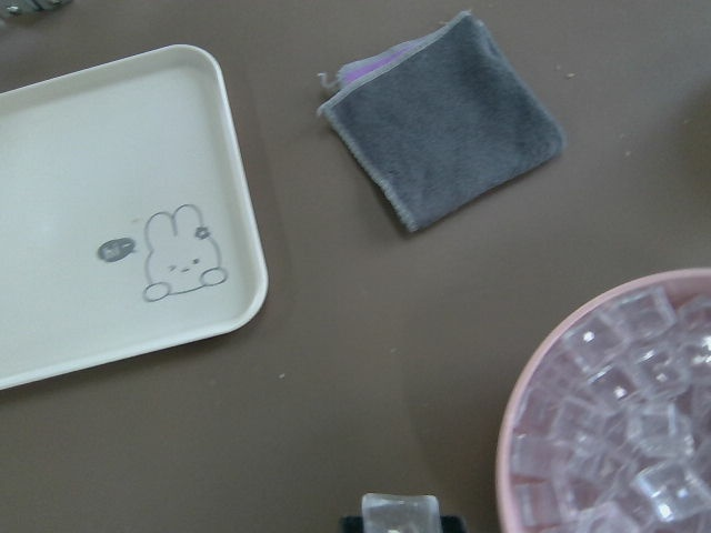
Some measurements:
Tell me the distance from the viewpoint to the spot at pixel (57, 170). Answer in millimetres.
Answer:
It's 384 millimetres away.
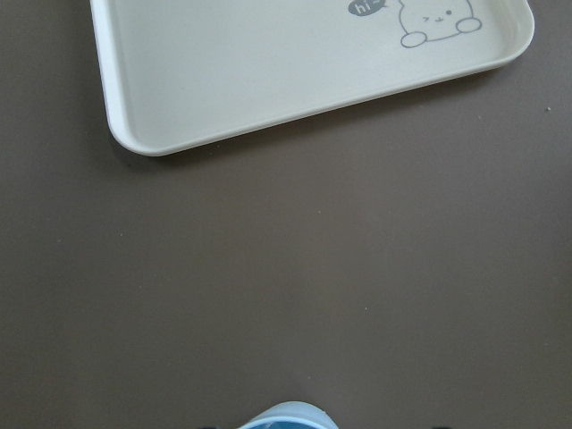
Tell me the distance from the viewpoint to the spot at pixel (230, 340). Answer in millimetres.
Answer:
It's 264 millimetres away.
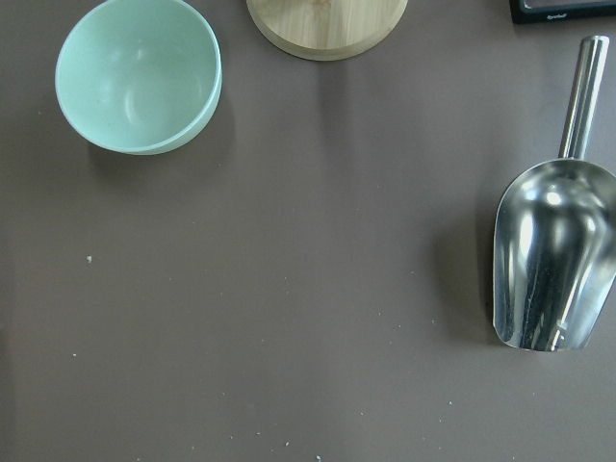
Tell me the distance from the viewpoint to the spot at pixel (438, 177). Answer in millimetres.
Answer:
It's 379 millimetres away.
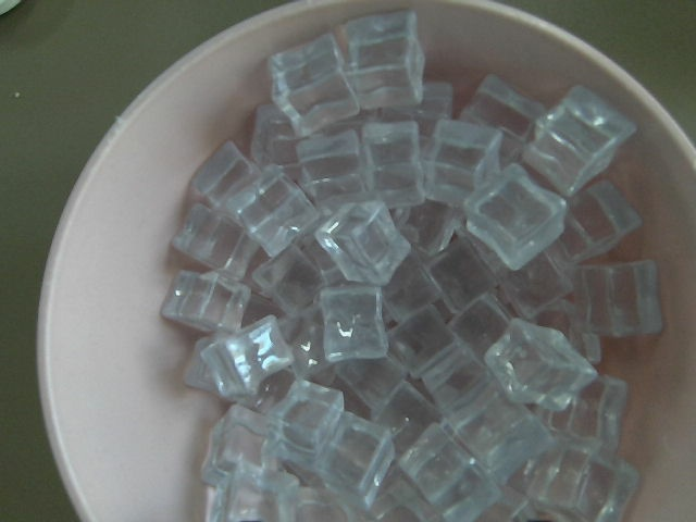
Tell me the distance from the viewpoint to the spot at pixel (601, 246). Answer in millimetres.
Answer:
It's 164 millimetres away.
